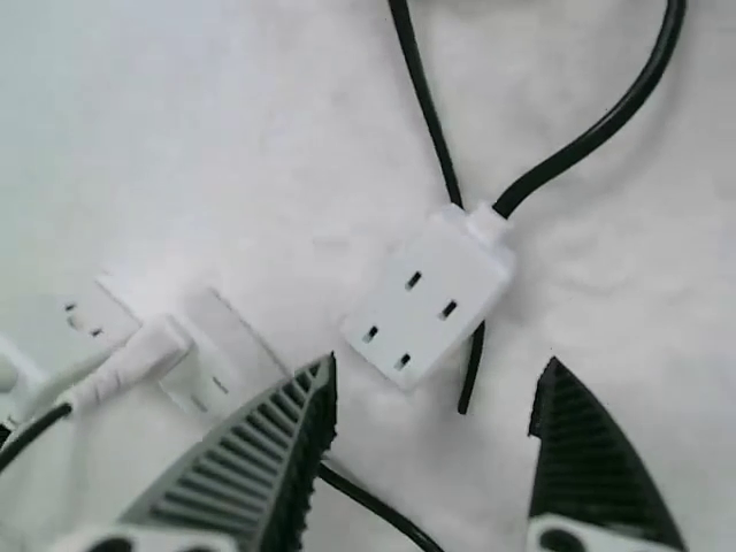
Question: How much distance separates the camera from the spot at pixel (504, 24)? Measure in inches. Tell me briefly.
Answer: Somewhere near 5 inches.

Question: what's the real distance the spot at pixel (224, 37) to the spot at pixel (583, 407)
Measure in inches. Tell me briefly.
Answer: About 5 inches.

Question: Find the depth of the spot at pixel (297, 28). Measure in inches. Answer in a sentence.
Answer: The camera is 5 inches from the spot at pixel (297, 28).

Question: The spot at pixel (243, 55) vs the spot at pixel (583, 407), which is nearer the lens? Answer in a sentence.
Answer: Pretty sure it's the spot at pixel (583, 407).

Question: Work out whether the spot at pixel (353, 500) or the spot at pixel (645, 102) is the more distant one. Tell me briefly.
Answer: Probably the spot at pixel (353, 500).

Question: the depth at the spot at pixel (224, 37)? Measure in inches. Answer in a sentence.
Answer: I'd estimate 6 inches.

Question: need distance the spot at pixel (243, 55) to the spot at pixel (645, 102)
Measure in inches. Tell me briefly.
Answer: Somewhere around 4 inches.

